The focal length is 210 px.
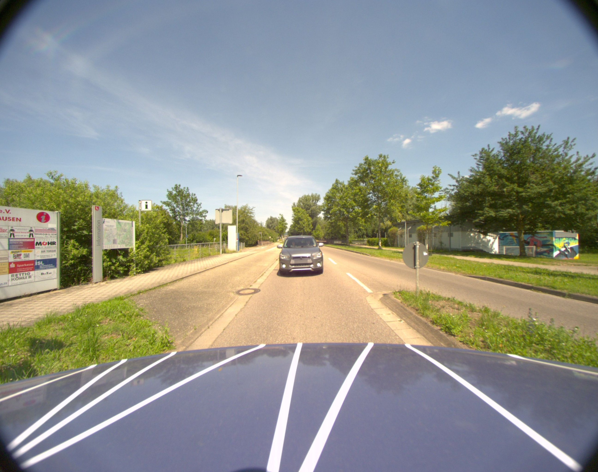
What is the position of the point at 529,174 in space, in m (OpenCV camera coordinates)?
(18.25, -5.11, 16.71)

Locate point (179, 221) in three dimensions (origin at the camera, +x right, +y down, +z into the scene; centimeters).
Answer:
(-2573, -364, 4484)

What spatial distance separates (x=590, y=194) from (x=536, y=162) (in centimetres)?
403

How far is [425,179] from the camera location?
694 inches

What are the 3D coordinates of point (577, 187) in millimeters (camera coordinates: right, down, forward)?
(19524, -3538, 14774)

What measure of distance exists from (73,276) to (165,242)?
413cm

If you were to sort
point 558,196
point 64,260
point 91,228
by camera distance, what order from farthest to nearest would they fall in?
point 558,196, point 91,228, point 64,260

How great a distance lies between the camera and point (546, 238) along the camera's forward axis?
78.6ft

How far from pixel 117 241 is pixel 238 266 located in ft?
18.8

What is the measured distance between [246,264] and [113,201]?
696cm

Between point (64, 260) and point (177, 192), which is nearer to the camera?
point (64, 260)

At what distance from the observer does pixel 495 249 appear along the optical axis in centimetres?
2429

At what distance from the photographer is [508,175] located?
20462 mm

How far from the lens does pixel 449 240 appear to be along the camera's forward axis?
85.1 feet

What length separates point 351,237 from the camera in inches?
2440

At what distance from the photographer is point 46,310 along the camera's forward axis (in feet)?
15.2

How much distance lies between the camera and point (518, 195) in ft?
55.8

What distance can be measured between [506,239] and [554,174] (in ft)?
53.8

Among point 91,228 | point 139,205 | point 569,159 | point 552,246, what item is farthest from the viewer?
point 552,246

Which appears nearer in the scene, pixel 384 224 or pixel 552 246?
pixel 552 246

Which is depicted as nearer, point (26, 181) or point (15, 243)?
point (15, 243)

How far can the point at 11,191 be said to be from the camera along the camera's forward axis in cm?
558

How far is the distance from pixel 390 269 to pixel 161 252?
11.5 m
